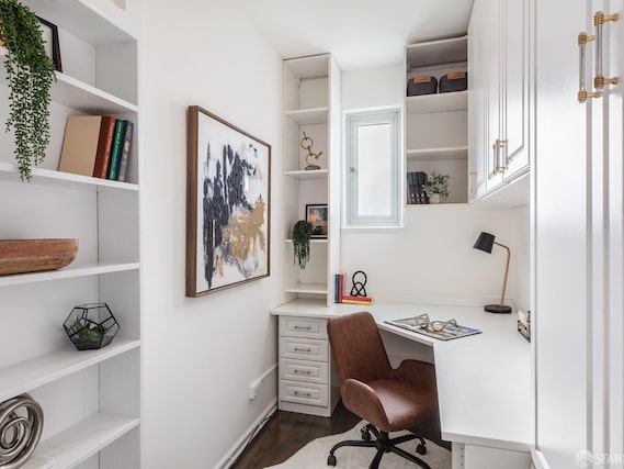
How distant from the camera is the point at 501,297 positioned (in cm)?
293

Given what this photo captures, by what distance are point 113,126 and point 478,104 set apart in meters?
1.92

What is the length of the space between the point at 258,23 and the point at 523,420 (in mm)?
2657

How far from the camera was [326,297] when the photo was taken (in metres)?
3.21

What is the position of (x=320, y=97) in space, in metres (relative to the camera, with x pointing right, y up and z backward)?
(0.08, 1.23, -3.38)

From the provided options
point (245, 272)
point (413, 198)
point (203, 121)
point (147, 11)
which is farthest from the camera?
point (413, 198)

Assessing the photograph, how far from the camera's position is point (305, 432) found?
2592 millimetres

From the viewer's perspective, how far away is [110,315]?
1.29 metres

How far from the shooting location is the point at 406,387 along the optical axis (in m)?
2.29

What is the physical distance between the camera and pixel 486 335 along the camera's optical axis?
2.24 metres

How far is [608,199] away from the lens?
0.61 meters

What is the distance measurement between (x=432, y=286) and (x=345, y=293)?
28.6 inches

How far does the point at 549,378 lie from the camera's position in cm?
92

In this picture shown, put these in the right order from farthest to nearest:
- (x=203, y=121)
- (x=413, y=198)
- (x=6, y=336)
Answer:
(x=413, y=198)
(x=203, y=121)
(x=6, y=336)

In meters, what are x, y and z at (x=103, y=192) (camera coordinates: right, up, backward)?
(-0.74, 0.15, -1.30)

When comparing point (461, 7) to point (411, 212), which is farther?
point (411, 212)

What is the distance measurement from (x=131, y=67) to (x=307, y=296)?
2425 mm

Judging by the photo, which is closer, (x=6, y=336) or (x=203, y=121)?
(x=6, y=336)

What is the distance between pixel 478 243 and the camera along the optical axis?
2.88m

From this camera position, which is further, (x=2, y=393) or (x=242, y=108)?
(x=242, y=108)

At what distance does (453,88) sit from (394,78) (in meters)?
0.60

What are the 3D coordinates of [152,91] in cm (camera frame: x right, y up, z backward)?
(-69, 62, -161)

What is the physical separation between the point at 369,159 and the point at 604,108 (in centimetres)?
285
